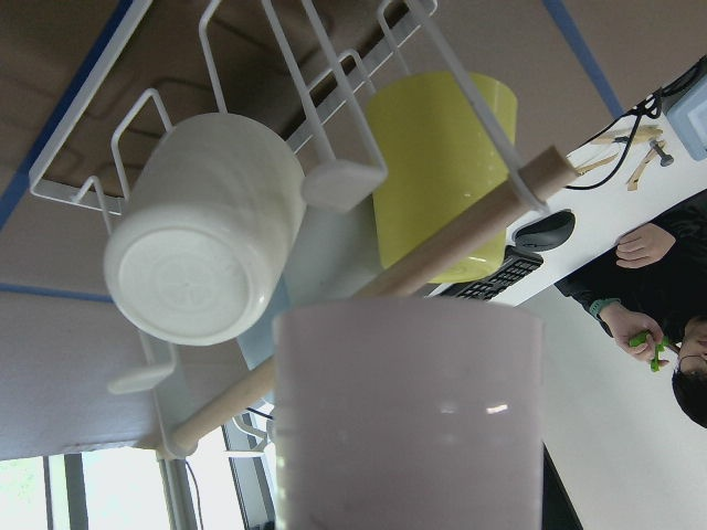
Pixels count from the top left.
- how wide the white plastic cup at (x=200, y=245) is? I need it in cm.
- 5.8 cm wide.
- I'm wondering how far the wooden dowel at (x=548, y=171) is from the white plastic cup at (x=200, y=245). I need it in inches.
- About 4.4 in.
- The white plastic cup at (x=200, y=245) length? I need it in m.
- About 0.097 m.
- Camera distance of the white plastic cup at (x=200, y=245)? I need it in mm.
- Roughly 161 mm.
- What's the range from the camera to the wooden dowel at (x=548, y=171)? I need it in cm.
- The depth is 16.2 cm.
